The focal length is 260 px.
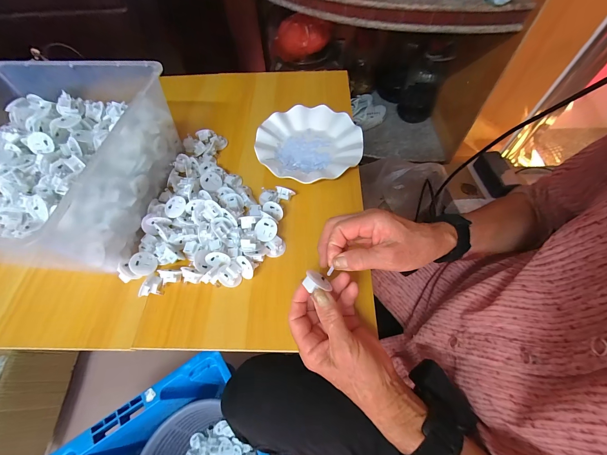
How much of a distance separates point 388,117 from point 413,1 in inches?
22.59

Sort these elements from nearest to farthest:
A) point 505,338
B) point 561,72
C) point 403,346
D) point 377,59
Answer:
point 505,338, point 403,346, point 561,72, point 377,59

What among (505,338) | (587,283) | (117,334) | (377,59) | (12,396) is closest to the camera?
(587,283)

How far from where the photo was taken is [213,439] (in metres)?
0.64

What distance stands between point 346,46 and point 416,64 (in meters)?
0.32

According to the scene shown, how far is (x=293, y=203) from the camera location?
0.42m

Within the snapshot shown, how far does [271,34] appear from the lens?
1128 millimetres

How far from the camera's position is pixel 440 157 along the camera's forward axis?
3.638 feet

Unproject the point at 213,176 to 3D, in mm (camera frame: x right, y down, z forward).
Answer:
(-142, -81, 419)

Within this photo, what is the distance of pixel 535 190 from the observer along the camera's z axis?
0.34 m

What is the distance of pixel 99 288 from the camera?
1.166ft

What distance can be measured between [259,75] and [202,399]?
0.77m

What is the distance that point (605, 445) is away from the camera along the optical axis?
17.3cm

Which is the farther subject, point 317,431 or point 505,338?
point 317,431

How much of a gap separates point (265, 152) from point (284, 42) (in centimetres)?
76.7

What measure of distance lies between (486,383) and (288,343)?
0.708 ft

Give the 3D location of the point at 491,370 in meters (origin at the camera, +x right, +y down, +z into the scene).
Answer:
(0.199, 0.151, 0.280)

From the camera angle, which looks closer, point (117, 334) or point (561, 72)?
point (117, 334)

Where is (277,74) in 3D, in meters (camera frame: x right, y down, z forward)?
(-0.061, -0.355, 0.614)

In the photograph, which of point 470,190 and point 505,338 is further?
point 470,190

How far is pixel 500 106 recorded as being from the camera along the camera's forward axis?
87.1cm

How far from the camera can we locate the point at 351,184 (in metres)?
0.43

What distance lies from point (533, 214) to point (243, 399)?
0.46 m
